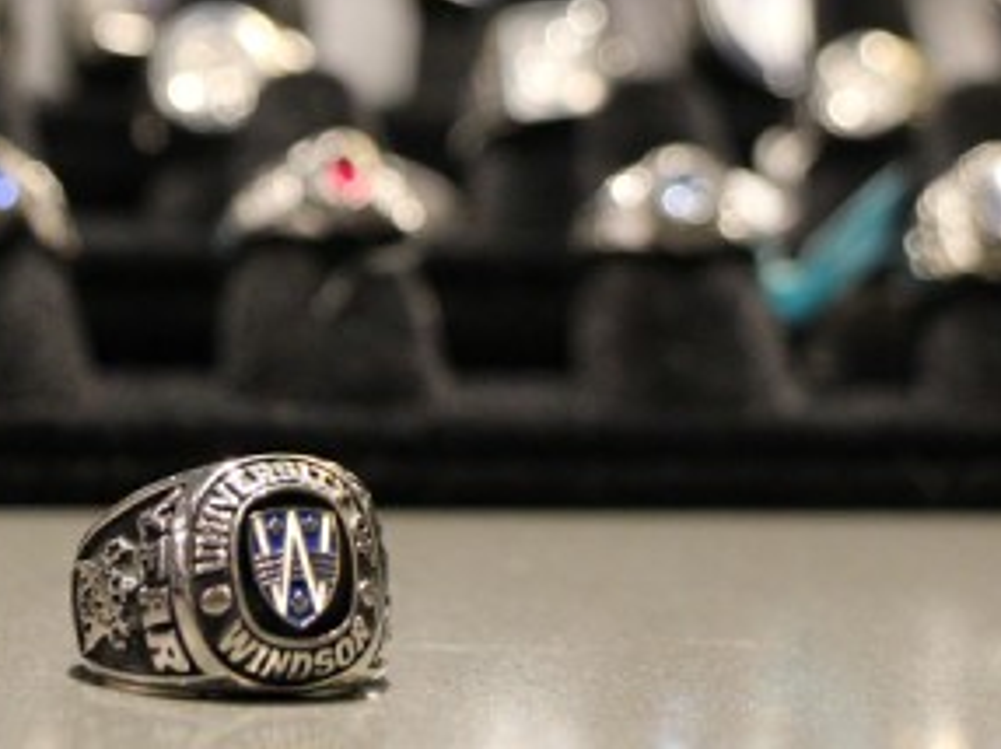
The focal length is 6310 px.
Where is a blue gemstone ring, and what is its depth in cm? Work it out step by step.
Pixel: (236, 582)
Edges: (71, 600), (386, 565)
Apparent size = √((386 - 71)² + (600 - 565)²) = 317 px
Physical size ≈ 2.7 cm
Distance = focal length × physical size / apparent size = 6310 × 2.7 / 317 = 53.7 cm
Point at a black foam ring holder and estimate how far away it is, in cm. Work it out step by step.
Pixel: (323, 288)
Edges: (274, 82), (351, 404)
Apparent size = √((351 - 274)² + (404 - 82)²) = 331 px
Physical size ≈ 3.6 cm
Distance = focal length × physical size / apparent size = 6310 × 3.6 / 331 = 68.6 cm
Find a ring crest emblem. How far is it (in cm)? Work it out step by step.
Pixel: (295, 561)
Edges: (285, 509), (306, 631)
Apparent size = √((306 - 285)² + (631 - 509)²) = 124 px
Physical size ≈ 1.1 cm
Distance = focal length × physical size / apparent size = 6310 × 1.1 / 124 = 56.0 cm
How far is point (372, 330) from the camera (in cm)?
67.9
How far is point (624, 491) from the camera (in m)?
0.683
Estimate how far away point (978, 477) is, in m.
0.695
